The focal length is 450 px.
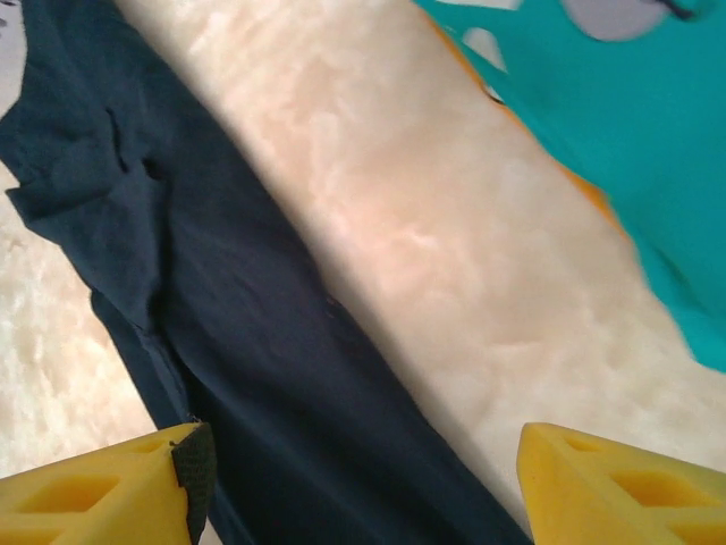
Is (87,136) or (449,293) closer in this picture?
(449,293)

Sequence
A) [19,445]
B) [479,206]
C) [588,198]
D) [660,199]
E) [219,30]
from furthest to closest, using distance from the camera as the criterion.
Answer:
[19,445]
[219,30]
[479,206]
[588,198]
[660,199]

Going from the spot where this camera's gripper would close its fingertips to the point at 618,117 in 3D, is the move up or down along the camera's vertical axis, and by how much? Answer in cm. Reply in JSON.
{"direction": "up", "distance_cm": 8.0}

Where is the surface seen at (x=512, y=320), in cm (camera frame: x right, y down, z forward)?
(6.2, 1.8, 18.6)

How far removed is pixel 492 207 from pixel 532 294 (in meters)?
0.040

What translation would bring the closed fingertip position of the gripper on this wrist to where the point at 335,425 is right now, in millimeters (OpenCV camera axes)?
(-14, 37, 125)

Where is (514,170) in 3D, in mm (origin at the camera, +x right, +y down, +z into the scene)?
(63, -44, 186)

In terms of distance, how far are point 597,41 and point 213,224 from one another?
0.665ft

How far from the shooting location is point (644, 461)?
0.072 metres

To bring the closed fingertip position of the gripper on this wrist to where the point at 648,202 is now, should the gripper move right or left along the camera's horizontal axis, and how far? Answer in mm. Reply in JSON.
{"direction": "right", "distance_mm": 78}

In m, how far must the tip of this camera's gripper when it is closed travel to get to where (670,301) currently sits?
0.104

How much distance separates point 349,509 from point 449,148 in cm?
17.3

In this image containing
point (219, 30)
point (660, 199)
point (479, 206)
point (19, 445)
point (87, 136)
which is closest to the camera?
point (660, 199)

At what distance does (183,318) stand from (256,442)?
0.086 m

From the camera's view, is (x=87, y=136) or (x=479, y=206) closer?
(x=479, y=206)

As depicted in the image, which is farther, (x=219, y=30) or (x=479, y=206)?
(x=219, y=30)

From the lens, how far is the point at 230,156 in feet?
0.845

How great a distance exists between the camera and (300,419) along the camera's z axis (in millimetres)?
228

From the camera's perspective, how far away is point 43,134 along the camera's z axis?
343 mm

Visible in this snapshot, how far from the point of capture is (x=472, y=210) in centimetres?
19.5

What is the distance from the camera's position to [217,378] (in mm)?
253

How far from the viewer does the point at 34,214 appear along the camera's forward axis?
33.3 centimetres

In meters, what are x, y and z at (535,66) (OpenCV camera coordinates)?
(0.052, -0.064, 0.134)

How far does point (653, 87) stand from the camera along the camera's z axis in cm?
11.9

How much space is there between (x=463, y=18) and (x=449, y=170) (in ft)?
0.216

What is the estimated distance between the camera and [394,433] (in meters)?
0.204

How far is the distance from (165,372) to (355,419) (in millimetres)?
134
